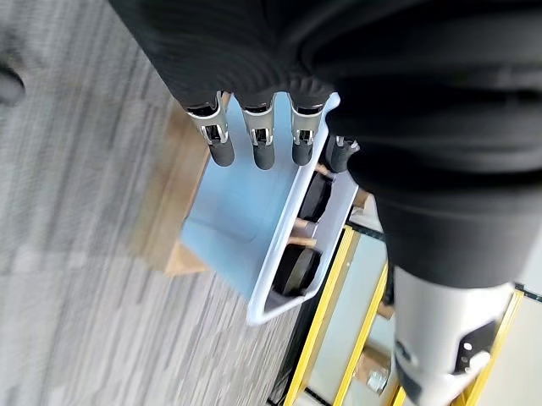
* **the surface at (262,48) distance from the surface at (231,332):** 115.2 centimetres
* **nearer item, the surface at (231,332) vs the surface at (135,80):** The surface at (135,80)
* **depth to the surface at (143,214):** 63.8 centimetres
